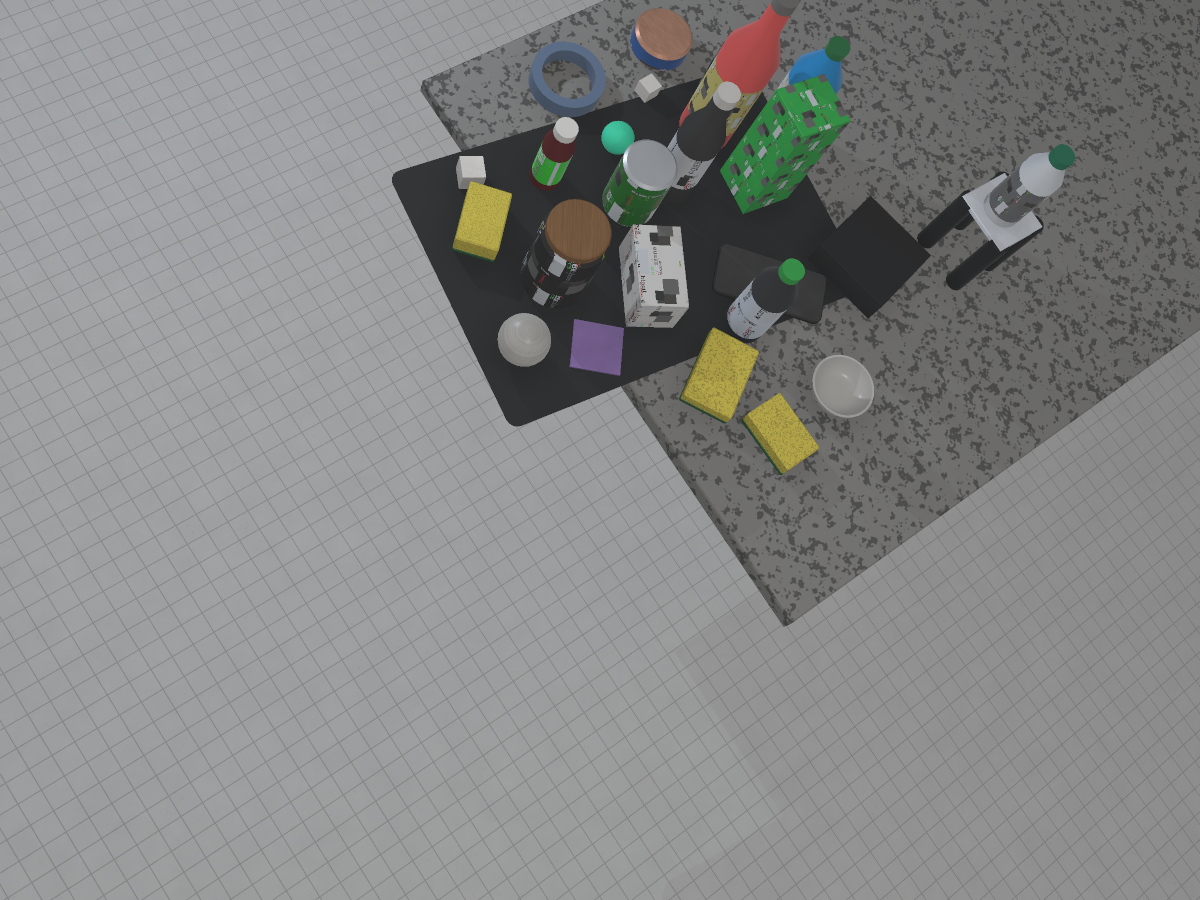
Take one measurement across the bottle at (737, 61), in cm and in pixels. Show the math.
Physical span ≈ 7.3 cm
Edges: (720, 51), (769, 80)
Apparent span = √((769 − 720)² + (80 − 51)²) = 57 px
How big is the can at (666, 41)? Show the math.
Physical span ≈ 8.4 cm
Edges: (634, 26), (687, 52)
Apparent span = √((687 − 634)² + (52 − 26)²) = 59 px
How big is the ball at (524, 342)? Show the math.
Physical span ≈ 6.6 cm
Edges: (524, 313), (524, 366)
Apparent span = 366 − 313 = 53 px
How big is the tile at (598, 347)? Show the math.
Physical span ≈ 6.6 cm
Edges: (572, 343), (621, 351)
Apparent span = √((621 − 572)² + (351 − 343)²) = 50 px
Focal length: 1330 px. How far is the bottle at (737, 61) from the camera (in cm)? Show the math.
Depth = focal length × physical span ÷ apparent span = 1330 × 7.3 ÷ 57 = 170.3 cm
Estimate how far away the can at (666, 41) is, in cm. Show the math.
Depth = focal length × physical span ÷ apparent span = 1330 × 8.4 ÷ 59 = 189.4 cm
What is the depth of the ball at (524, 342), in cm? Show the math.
Depth = focal length × physical span ÷ apparent span = 1330 × 6.6 ÷ 53 = 165.6 cm
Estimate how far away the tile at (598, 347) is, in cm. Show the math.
Depth = focal length × physical span ÷ apparent span = 1330 × 6.6 ÷ 50 = 175.6 cm
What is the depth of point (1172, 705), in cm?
267.6
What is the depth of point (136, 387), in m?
2.32
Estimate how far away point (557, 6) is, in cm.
279.5
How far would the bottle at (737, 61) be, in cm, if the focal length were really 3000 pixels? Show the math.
Depth = focal length × physical span ÷ apparent span = 3000 × 7.3 ÷ 57 = 384.2 cm
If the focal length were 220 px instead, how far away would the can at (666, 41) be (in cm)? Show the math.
Depth = focal length × physical span ÷ apparent span = 220 × 8.4 ÷ 59 = 31.3 cm
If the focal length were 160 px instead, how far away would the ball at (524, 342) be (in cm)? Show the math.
Depth = focal length × physical span ÷ apparent span = 160 × 6.6 ÷ 53 = 19.9 cm
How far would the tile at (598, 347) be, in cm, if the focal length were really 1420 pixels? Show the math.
Depth = focal length × physical span ÷ apparent span = 1420 × 6.6 ÷ 50 = 187.4 cm
